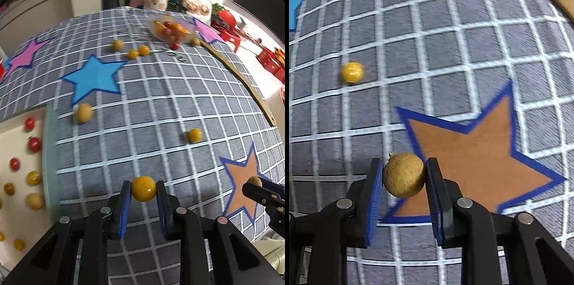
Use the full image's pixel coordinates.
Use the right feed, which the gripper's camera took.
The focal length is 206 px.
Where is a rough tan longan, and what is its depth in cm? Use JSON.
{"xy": [405, 175], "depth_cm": 10.5}
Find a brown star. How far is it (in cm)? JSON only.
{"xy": [478, 152], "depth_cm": 15.6}
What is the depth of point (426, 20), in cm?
18.9
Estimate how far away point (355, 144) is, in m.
0.183
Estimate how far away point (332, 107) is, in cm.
19.6
